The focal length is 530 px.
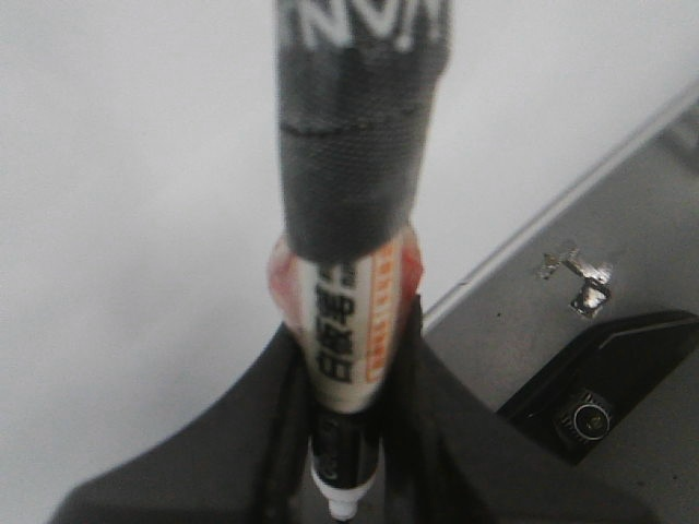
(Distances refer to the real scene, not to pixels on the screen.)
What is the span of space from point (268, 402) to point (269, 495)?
2.3 centimetres

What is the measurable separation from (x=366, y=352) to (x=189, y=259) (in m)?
0.15

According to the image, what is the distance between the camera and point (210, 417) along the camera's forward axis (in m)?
0.08

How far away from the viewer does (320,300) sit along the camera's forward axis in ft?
0.31

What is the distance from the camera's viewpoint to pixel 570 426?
0.84 metres

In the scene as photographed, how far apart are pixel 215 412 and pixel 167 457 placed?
1.5 cm

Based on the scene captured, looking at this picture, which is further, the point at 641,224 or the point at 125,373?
the point at 641,224

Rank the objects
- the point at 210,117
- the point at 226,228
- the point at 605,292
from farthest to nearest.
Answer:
the point at 605,292 → the point at 226,228 → the point at 210,117

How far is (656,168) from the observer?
1.07m

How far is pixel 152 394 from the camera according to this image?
0.26m

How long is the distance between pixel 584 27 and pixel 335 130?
9.60 inches

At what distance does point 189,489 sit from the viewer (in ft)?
0.20

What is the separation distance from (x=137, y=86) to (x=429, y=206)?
0.16 metres

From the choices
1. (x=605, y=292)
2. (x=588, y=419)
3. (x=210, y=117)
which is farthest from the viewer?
(x=605, y=292)

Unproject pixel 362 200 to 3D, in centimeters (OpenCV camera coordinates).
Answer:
(0.2, -0.6, 8.2)

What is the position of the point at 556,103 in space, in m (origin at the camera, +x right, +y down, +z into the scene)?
(0.110, -0.072, 0.288)

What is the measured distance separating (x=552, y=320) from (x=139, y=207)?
96.4 cm

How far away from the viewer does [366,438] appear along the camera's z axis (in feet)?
0.36

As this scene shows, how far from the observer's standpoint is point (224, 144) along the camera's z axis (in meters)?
0.21

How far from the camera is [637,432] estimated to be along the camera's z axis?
2.865ft

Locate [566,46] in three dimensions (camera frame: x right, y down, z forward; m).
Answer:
(0.108, -0.095, 0.269)

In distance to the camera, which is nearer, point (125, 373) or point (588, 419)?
point (125, 373)
